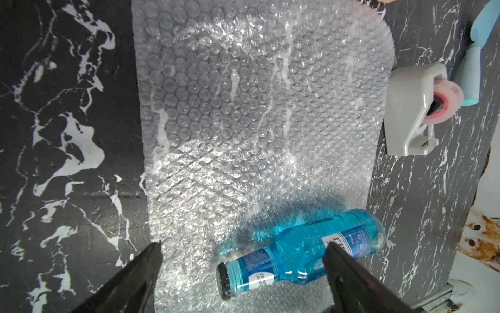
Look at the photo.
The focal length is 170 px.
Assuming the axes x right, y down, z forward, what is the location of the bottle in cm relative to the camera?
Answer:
(4.7, 10.0, 17.5)
